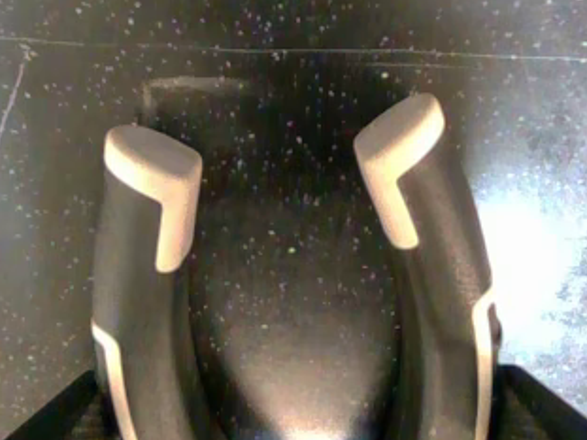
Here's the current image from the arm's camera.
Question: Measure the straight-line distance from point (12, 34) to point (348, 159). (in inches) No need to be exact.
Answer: ~2 inches.

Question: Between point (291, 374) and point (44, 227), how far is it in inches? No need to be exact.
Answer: ~2 inches.

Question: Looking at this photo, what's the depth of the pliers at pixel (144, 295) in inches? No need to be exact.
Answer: ~3 inches.

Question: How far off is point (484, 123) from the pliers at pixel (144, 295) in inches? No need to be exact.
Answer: ~2 inches.

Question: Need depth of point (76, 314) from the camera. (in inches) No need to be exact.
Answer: ~4 inches.

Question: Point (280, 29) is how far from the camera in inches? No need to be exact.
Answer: ~3 inches.

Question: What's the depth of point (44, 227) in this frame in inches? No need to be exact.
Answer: ~4 inches.

